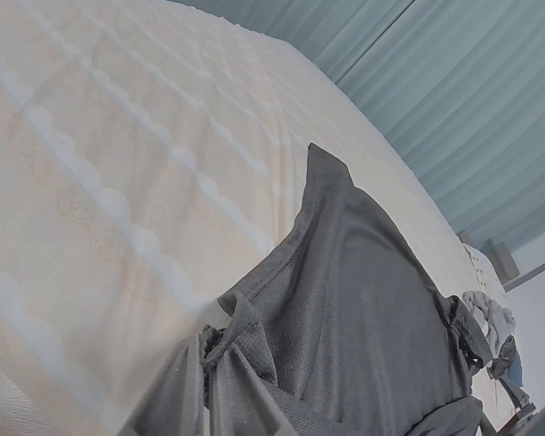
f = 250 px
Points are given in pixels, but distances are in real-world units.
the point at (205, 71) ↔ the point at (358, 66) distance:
141.2 centimeters
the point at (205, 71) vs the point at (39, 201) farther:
the point at (205, 71)
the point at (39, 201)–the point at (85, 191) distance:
2.8 centimeters
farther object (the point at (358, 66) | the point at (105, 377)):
the point at (358, 66)
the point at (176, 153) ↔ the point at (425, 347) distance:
37.0 centimeters
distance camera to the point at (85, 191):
11.7 centimeters
